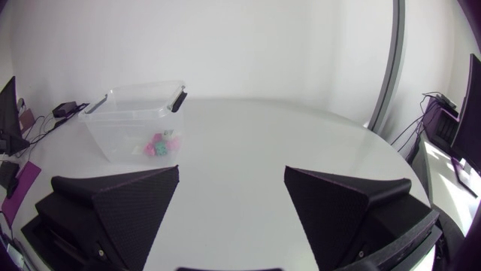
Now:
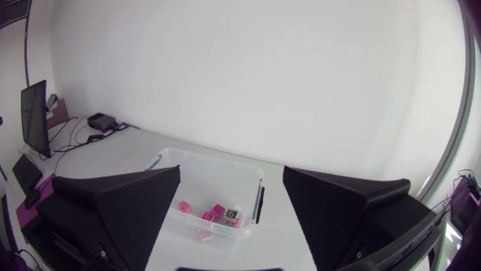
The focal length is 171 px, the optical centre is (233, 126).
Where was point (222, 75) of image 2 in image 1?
[155, 31]
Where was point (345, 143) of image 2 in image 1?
[277, 66]
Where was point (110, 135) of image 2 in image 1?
[72, 116]
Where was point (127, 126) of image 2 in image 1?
[86, 105]
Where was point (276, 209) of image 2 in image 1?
[214, 129]
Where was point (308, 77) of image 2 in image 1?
[226, 14]
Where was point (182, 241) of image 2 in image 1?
[128, 167]
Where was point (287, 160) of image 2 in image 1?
[226, 94]
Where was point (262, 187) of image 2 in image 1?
[183, 91]
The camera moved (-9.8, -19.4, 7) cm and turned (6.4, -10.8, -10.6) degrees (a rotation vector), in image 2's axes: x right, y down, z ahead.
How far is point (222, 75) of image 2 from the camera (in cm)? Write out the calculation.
In image 1: (155, 31)
Lens distortion: too large to triangulate
Depth by eye ~ 62.7 cm
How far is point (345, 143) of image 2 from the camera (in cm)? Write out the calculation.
In image 1: (277, 66)
Lens distortion: too large to triangulate
Depth by eye ~ 57.7 cm
